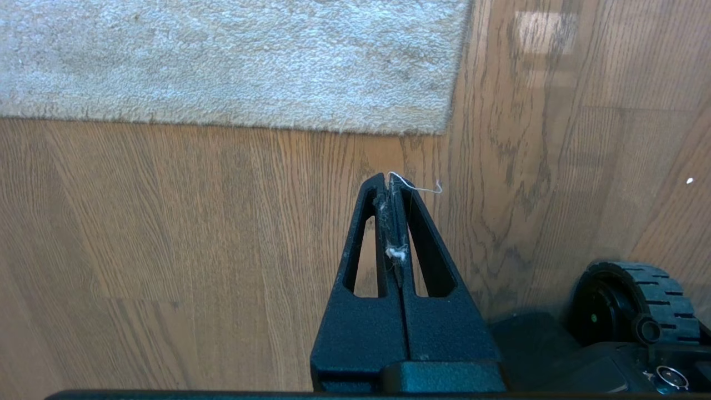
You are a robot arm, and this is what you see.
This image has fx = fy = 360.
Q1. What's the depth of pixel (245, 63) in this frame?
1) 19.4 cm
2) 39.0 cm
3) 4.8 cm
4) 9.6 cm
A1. 2)

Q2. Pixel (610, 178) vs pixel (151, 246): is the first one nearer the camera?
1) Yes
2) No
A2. 1)

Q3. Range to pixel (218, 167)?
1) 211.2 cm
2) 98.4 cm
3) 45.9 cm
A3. 3)

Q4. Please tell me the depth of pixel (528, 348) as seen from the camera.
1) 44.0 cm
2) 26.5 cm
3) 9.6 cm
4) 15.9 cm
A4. 1)

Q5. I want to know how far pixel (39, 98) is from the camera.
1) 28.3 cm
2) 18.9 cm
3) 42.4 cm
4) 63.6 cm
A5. 3)

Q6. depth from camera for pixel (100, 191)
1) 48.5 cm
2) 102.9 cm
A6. 1)

